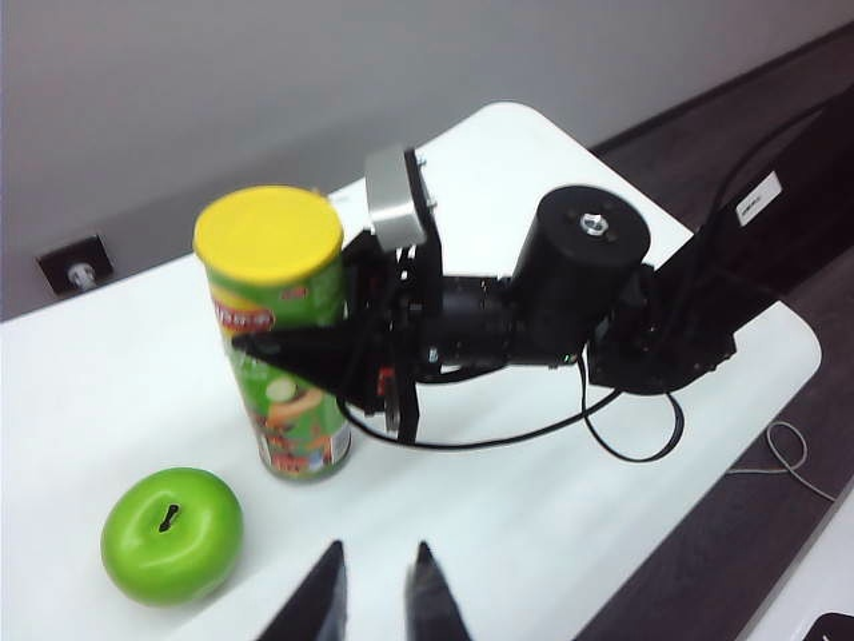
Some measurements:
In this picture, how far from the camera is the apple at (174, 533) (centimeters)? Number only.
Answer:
35.9
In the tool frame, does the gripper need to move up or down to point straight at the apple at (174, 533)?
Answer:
down
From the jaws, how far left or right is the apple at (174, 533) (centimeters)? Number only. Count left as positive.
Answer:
14.8
